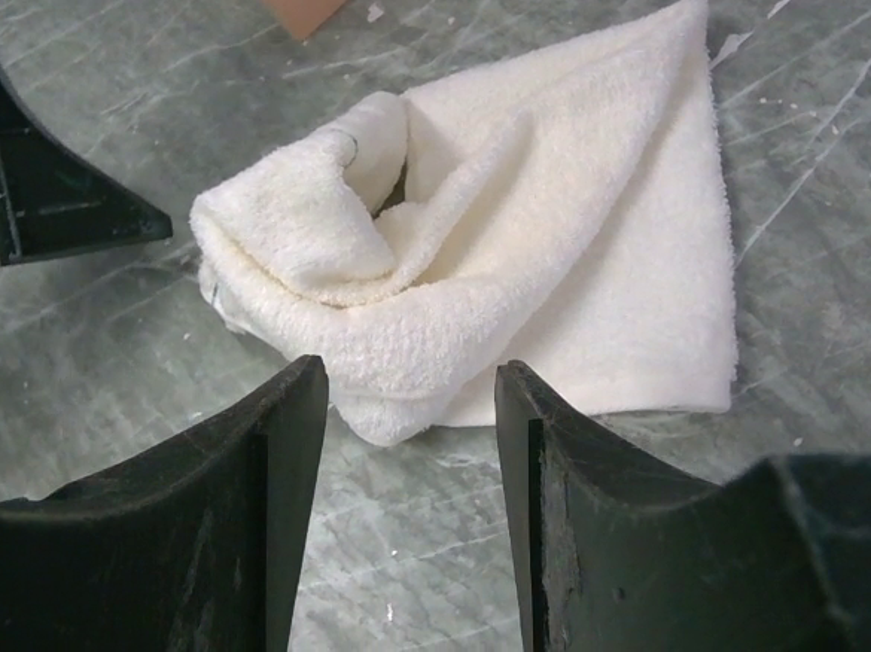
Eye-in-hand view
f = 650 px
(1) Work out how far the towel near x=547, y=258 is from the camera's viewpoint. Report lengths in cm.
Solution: 29.4 centimeters.
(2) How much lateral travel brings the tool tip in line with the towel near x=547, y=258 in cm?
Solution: 5.6 centimeters to the right.
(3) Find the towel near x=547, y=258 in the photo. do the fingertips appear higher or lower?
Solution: Lower.
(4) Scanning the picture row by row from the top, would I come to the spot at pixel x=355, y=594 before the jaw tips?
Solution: No.
